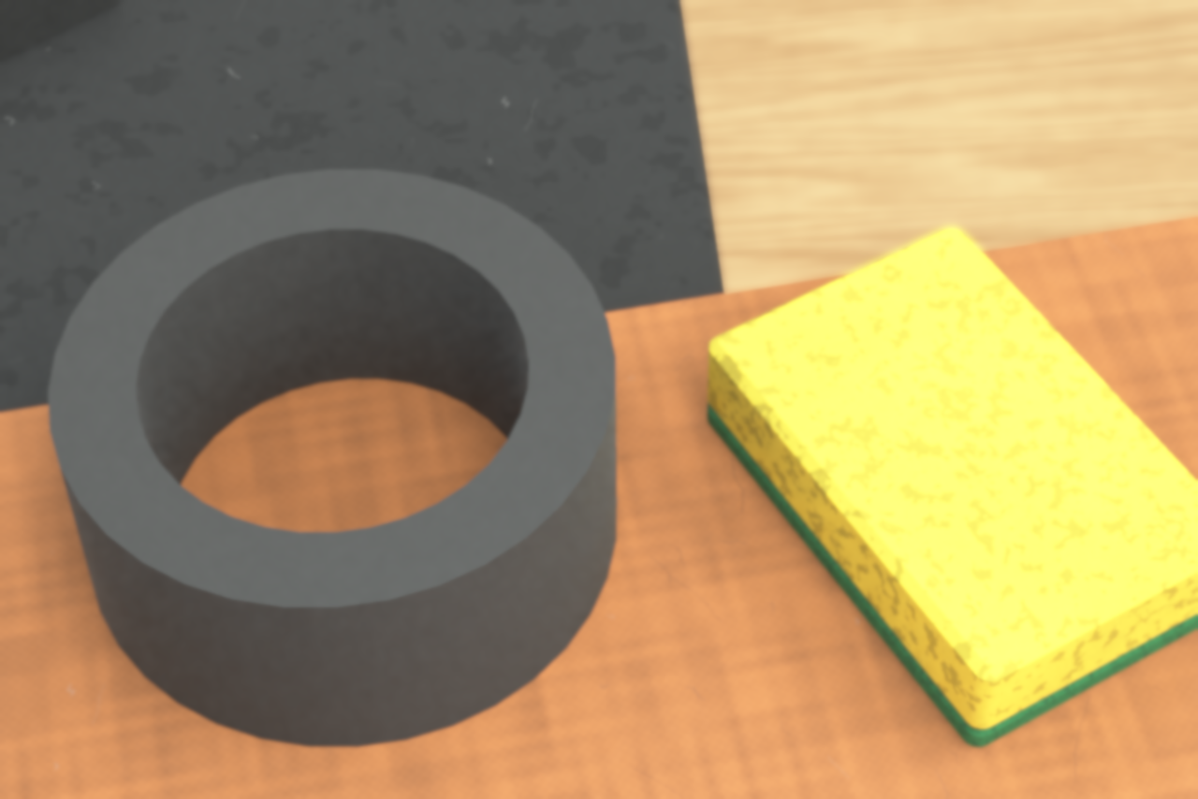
Q1. Camera distance of pixel (1167, 684)? In meters, please. Digits only.
A1. 0.528

Q2. Estimate, in the real 3D scene, the distance from pixel (976, 518) to the sponge at pixel (963, 482). In meters, please. Digits only.
A2. 0.009

Q3. Which is the more distant of the sponge at pixel (963, 482) and pixel (782, 188)?
A3. pixel (782, 188)

Q4. Give me the range from the camera to pixel (976, 518). In meters, please. Digits only.
A4. 0.520

